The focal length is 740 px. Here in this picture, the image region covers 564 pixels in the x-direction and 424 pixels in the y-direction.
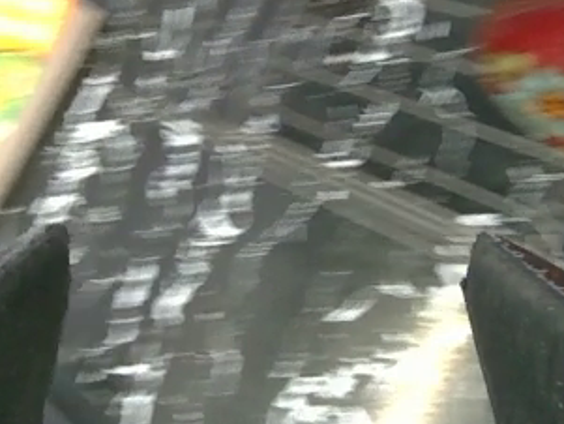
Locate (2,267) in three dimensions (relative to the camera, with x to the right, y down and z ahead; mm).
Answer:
(-46, 9, 120)

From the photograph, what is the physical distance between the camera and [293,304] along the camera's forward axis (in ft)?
1.397

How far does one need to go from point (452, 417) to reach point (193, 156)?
9.21 inches

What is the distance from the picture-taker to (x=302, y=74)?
0.463 metres

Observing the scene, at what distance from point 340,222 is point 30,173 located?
0.278 m

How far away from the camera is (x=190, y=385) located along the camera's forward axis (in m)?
0.448

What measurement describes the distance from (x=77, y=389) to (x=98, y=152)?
167 millimetres

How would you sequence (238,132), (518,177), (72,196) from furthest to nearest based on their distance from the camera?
(72,196) → (238,132) → (518,177)

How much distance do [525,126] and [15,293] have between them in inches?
12.51

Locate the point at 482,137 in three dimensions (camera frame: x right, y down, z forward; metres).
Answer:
(0.107, -0.040, 0.392)

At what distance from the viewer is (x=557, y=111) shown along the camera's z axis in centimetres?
32.3

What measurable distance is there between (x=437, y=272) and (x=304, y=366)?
0.091 meters

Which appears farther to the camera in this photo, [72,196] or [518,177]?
[72,196]

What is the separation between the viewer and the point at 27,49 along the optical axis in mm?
575

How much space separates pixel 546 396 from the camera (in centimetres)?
10.9

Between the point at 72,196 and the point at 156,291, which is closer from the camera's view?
the point at 156,291

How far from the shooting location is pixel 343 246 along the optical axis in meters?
0.419

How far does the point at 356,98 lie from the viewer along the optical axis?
438 mm

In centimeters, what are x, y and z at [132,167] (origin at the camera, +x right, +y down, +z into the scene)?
(-10.6, -3.2, 51.9)

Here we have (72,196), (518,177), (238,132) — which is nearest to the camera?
(518,177)

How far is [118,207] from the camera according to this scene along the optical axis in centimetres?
51.5

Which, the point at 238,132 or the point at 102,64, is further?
the point at 102,64

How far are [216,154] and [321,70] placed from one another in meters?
0.089
